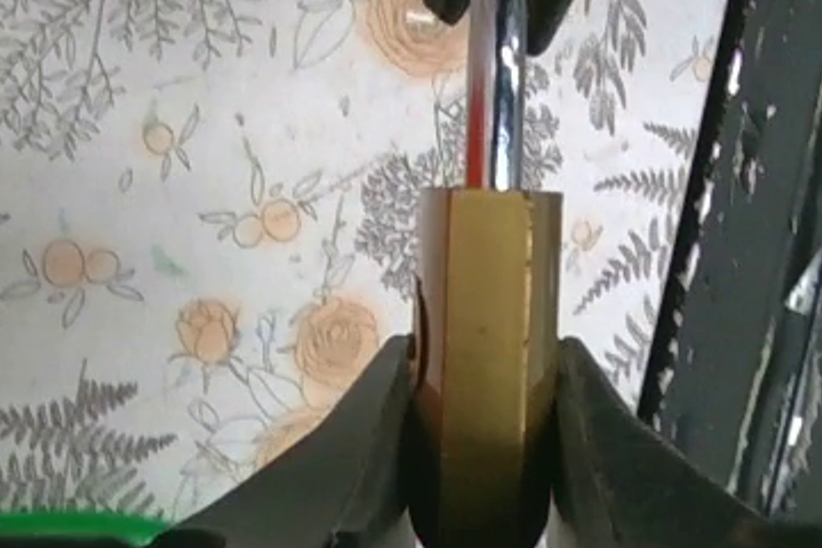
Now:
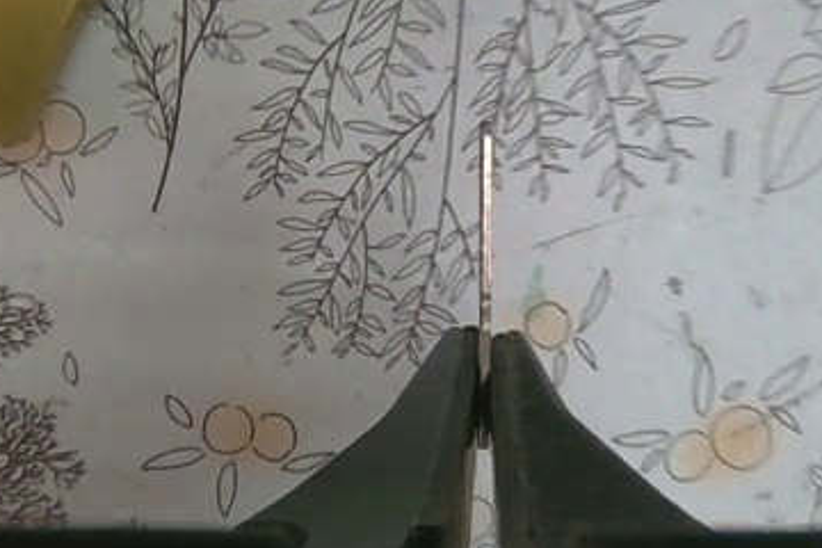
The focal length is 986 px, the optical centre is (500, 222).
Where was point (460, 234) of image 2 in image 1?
[104, 75]
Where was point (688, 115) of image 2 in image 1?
[249, 16]
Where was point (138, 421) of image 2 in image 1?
out of view
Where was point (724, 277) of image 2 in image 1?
[271, 117]
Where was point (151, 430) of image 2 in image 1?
out of view
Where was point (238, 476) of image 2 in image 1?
out of view
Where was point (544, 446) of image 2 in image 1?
on the gripper
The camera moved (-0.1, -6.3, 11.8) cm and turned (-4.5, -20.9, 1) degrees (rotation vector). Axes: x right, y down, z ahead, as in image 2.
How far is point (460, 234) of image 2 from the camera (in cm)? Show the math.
Match in image 1: (104, 75)
Lens distortion: small
Corrected for the turn = (104, 75) rotated by (4.5, 20.9, -1) degrees = (478, 11)
Parallax in y = 11 - 234 = -223 px
Pixels from centre = 11 - 222 = -211 px
Depth = (focal length * move down - pixels from centre * move ahead) / parallax = (986 * (-6.3) - (-211) * 11.8) / (-223) = (-6211.8 - (-2489.8)) / (-223) = -3722 / (-223) = 16.7 cm
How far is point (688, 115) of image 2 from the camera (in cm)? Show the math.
Match in image 1: (249, 16)
Lens distortion: small
Corrected for the turn = (249, 16) rotated by (4.5, 20.9, -1) degrees = (609, -59)
Parallax in y = -59 - 115 = -174 px
Pixels from centre = -59 - 222 = -281 px
Depth = (focal length * move down - pixels from centre * move ahead) / parallax = (986 * (-6.3) - (-281) * 11.8) / (-174) = (-6211.8 - (-3315.8)) / (-174) = -2896 / (-174) = 16.6 cm
